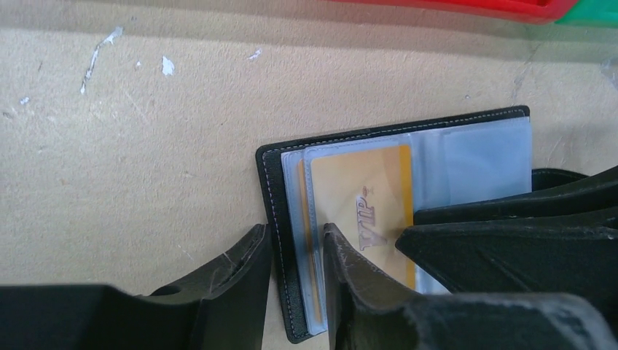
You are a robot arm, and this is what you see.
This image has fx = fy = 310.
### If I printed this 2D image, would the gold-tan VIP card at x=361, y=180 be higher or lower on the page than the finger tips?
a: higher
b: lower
a: higher

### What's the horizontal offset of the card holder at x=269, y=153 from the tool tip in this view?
1.3 cm left

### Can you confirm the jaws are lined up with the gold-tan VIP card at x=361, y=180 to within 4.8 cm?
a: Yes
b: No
a: Yes

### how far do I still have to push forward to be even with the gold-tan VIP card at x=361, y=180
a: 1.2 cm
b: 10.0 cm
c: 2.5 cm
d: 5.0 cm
c: 2.5 cm

